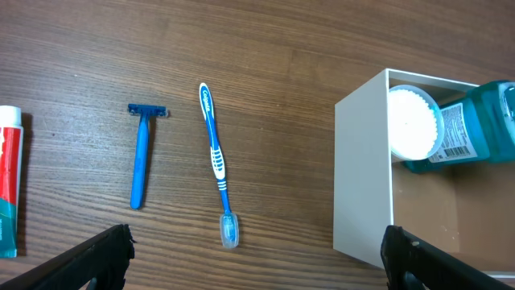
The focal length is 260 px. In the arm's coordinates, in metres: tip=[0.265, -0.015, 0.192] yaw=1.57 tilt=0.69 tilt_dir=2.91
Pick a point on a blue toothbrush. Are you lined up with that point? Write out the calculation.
Blue toothbrush: at (229, 230)
Spot straight below the gripper: (222, 214)
Error right in the picture ≈ 0.007 m
Error up in the picture ≈ -0.016 m
Picture right, in the arm's axes = (cos(yaw), sin(yaw)) = (cos(1.57), sin(1.57)) = (0.001, 1.000)
Picture up, in the arm's axes = (-sin(yaw), cos(yaw)) = (-1.000, 0.001)
Move = error right × picture right + error up × picture up = 0.007 × (0.001, 1.000) + (-0.016) × (-1.000, 0.001) = (0.016, 0.007) m
Target = tip + move = (0.265, -0.015) + (0.016, 0.007) = (0.281, -0.008) m
Distance to move = √(0.016² + 0.007²) = 0.017 m
Lined up (within 0.02 m)? 0.017 < 0.02, so yes
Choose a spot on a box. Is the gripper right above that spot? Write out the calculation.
Box: at (451, 205)
Spot straight below the gripper: (222, 214)
Error right in the picture ≈ 0.310 m
Error up in the picture ≈ 0.010 m
Picture right, in the arm's axes = (cos(yaw), sin(yaw)) = (cos(1.57), sin(1.57)) = (0.001, 1.000)
Picture up, in the arm's axes = (-sin(yaw), cos(yaw)) = (-1.000, 0.001)
Move = error right × picture right + error up × picture up = 0.310 × (0.001, 1.000) + 0.010 × (-1.000, 0.001) = (-0.010, 0.310) m
Target = tip + move = (0.265, -0.015) + (-0.010, 0.310) = (0.255, 0.295) m
Distance to move = √((-0.010)² + 0.310²) = 0.310 m
Lined up (within 0.02 m)? 0.310 ≥ 0.02, so no
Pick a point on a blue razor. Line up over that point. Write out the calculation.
Blue razor: at (147, 111)
Spot straight below the gripper: (222, 214)
Error right in the picture ≈ -0.086 m
Error up in the picture ≈ 0.109 m
Picture right, in the arm's axes = (cos(yaw), sin(yaw)) = (cos(1.57), sin(1.57)) = (0.001, 1.000)
Picture up, in the arm's axes = (-sin(yaw), cos(yaw)) = (-1.000, 0.001)
Move = error right × picture right + error up × picture up = -0.086 × (0.001, 1.000) + 0.109 × (-1.000, 0.001) = (-0.109, -0.086) m
Target = tip + move = (0.265, -0.015) + (-0.109, -0.086) = (0.156, -0.101) m
Distance to move = √((-0.109)² + (-0.086)²) = 0.139 m
Already lined up (within 0.02 m)? 0.139 ≥ 0.02, so no
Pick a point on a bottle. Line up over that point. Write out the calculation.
Bottle: at (478, 116)
Spot straight below the gripper: (222, 214)
Error right in the picture ≈ 0.235 m
Error up in the picture ≈ 0.095 m
Picture right, in the arm's axes = (cos(yaw), sin(yaw)) = (cos(1.57), sin(1.57)) = (0.001, 1.000)
Picture up, in the arm's axes = (-sin(yaw), cos(yaw)) = (-1.000, 0.001)
Move = error right × picture right + error up × picture up = 0.235 × (0.001, 1.000) + 0.095 × (-1.000, 0.001) = (-0.095, 0.235) m
Target = tip + move = (0.265, -0.015) + (-0.095, 0.235) = (0.170, 0.220) m
Distance to move = √((-0.095)² + 0.235²) = 0.253 m
Already lined up (within 0.02 m)? 0.253 ≥ 0.02, so no
